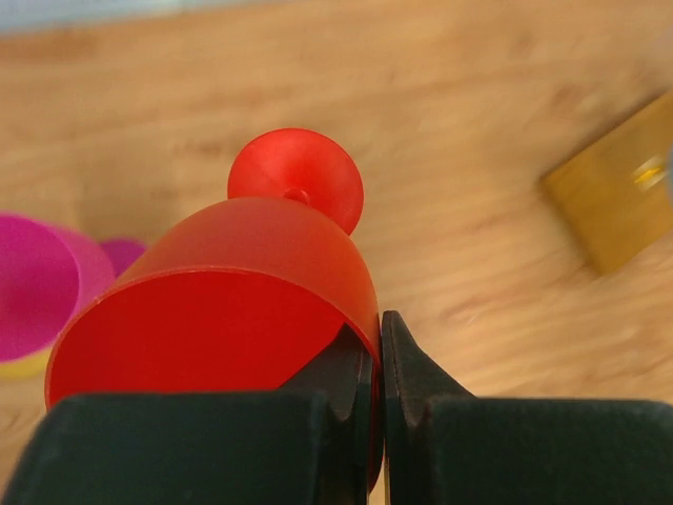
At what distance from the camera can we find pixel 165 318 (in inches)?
5.58

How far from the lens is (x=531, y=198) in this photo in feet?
1.472

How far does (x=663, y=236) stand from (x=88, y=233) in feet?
1.879

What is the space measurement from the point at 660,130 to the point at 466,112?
0.209 metres

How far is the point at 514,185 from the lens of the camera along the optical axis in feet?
1.471

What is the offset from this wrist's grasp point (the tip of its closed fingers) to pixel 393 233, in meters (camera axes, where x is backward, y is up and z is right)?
(-0.291, 0.039, 0.043)

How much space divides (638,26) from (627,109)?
0.309 feet

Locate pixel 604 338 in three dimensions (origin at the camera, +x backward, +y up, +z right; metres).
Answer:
(-0.448, -0.090, 0.281)

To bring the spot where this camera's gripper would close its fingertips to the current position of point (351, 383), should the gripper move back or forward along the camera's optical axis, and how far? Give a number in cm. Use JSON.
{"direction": "back", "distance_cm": 6.7}

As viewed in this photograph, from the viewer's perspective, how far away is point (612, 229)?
1.419 feet

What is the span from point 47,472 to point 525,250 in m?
0.466

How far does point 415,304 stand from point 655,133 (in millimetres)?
310

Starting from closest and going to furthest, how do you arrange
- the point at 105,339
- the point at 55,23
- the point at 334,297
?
the point at 334,297
the point at 105,339
the point at 55,23

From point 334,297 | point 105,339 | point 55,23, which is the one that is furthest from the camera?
point 55,23

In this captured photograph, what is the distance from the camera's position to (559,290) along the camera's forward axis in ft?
1.468

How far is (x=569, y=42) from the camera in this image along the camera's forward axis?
0.457 meters

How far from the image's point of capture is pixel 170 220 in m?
0.429

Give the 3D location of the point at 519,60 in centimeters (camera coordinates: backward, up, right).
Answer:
(-45.3, 19.9, 19.0)

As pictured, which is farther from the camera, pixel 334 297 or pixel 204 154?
pixel 204 154

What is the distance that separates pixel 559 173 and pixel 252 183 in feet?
1.091

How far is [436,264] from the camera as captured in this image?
1.448 ft

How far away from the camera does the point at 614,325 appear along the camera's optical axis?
0.449 meters

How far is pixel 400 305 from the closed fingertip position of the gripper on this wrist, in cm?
29.5

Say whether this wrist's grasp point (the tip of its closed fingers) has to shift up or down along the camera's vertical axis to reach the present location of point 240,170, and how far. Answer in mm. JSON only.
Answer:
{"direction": "up", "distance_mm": 62}

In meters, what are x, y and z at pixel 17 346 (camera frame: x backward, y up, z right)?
(-0.264, -0.052, -0.175)

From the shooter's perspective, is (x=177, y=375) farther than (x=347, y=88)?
No
